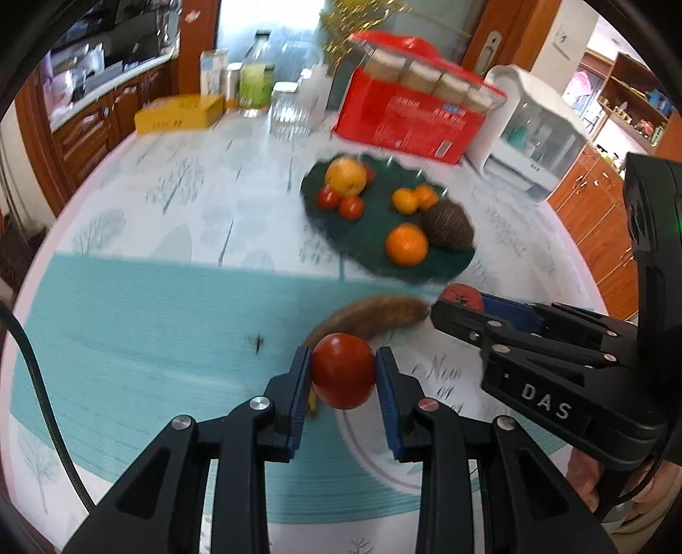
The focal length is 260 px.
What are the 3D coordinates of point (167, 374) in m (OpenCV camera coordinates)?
(-0.145, 0.072, 0.178)

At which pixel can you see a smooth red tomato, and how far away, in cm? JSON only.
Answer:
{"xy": [343, 372], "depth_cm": 11.0}

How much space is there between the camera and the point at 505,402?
73 millimetres

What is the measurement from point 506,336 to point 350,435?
0.494 ft

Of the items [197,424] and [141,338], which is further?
[141,338]

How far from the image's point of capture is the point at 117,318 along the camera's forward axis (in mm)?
186

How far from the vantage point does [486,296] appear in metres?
0.16

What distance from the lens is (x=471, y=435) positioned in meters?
0.07

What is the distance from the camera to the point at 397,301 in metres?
0.23

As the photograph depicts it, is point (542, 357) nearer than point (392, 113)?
Yes

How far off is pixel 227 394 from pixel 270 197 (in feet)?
0.78

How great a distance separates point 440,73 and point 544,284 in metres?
0.42

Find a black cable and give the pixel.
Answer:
(38, 383)

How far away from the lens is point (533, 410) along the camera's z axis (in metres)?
0.06

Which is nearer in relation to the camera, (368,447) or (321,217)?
(368,447)

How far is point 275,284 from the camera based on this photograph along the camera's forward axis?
0.25m

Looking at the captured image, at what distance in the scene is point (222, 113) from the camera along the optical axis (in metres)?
0.43

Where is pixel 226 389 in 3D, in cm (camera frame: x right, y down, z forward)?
(-9.1, 8.1, 18.6)

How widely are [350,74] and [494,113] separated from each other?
1.151ft

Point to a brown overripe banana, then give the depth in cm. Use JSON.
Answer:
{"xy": [371, 318], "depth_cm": 21.5}
